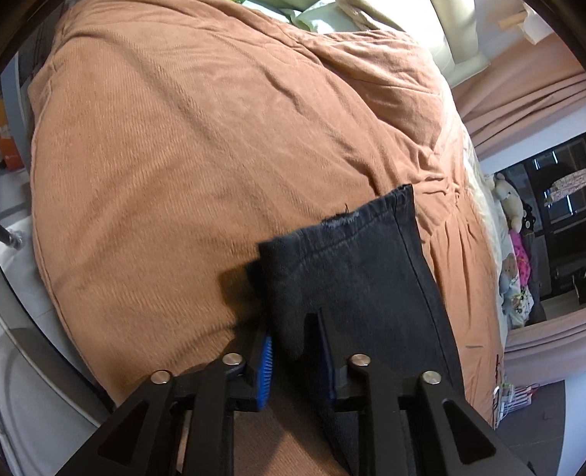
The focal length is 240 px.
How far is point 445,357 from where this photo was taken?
0.240 metres

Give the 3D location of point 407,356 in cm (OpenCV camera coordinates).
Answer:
(10.9, 11.1, 18.6)

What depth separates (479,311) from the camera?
465 mm

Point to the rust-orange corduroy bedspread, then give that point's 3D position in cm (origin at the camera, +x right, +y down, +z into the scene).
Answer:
(184, 147), at (-6.3, -5.3, 12.1)

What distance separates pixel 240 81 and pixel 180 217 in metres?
0.150

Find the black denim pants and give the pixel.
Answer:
(353, 263)

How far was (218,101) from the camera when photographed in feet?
0.500

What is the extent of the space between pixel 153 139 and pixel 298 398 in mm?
165

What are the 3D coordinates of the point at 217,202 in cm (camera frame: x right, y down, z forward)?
(-4.1, -2.0, 12.4)

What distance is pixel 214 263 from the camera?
0.111m

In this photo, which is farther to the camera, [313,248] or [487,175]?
[487,175]

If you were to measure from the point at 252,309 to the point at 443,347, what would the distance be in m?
0.276

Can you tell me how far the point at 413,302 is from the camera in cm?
22.1

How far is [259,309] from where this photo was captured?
0.117 meters

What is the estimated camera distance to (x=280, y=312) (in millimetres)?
105

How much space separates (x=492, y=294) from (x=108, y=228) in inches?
42.76

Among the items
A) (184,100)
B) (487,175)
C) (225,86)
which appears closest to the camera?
(184,100)

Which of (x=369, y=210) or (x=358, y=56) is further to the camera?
(x=358, y=56)

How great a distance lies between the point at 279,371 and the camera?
10.8 centimetres
